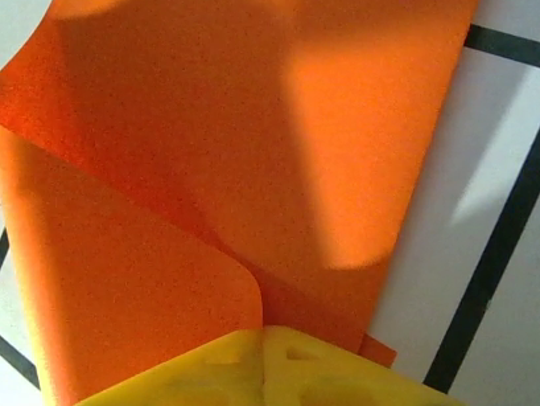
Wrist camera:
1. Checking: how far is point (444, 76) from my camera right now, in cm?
8.7 centimetres
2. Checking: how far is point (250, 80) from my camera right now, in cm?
10.0 centimetres
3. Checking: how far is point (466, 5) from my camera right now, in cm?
8.6 centimetres
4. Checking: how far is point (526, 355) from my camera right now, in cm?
8.2 centimetres
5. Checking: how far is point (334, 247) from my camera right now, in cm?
9.2 centimetres
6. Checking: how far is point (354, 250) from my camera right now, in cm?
9.1 centimetres
